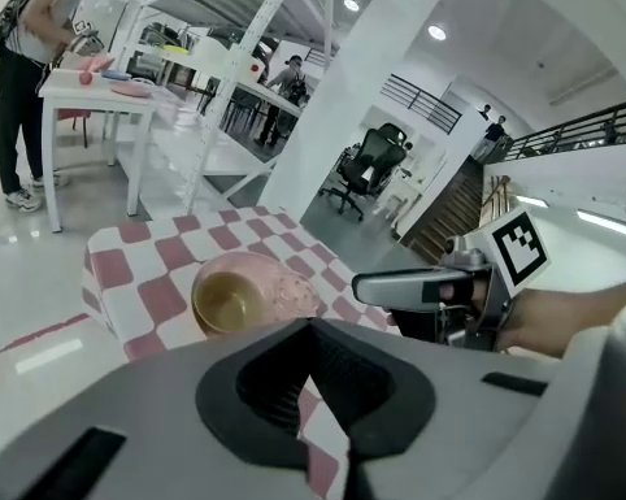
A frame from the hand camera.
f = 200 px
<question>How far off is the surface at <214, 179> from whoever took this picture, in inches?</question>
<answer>61.3 in</answer>
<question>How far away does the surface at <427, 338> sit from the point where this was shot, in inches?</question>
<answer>7.5 in</answer>
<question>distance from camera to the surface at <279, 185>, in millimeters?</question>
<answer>1014 mm</answer>
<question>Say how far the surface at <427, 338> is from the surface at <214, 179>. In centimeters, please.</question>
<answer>183.9 cm</answer>
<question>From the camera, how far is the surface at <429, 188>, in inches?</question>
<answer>96.2 in</answer>
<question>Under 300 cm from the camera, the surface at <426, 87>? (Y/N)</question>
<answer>N</answer>
